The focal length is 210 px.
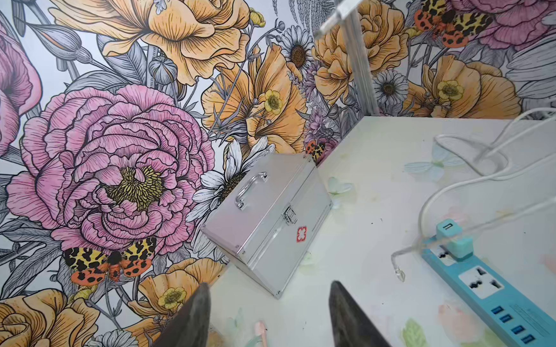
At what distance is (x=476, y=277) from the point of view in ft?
1.02

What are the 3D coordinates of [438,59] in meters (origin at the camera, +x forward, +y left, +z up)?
(0.586, -0.429, 0.285)

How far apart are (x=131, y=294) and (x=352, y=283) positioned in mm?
479

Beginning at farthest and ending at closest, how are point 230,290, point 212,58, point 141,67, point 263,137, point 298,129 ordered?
point 298,129 > point 263,137 > point 230,290 > point 212,58 > point 141,67

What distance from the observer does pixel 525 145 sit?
445 mm

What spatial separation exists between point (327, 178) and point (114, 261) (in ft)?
1.83

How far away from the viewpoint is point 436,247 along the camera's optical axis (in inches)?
14.19

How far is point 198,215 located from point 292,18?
54.3 cm

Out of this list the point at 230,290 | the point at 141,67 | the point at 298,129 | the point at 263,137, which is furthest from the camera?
the point at 298,129

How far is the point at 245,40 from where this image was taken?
0.51 metres

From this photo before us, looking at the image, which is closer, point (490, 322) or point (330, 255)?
point (490, 322)

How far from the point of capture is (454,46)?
54.5cm

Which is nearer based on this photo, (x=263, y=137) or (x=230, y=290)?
(x=230, y=290)

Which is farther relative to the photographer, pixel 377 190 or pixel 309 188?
pixel 377 190

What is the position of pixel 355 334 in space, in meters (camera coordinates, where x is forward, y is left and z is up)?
(0.070, -0.025, -0.049)

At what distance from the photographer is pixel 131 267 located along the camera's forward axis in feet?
1.52

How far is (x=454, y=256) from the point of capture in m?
0.34

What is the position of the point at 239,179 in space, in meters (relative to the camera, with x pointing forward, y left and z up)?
(0.580, 0.105, -0.015)

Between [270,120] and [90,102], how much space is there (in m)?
0.38

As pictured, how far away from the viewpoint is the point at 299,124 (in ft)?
2.16

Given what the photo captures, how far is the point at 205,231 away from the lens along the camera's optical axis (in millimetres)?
461

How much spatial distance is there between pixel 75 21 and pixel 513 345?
752 mm

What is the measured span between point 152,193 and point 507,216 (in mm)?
667
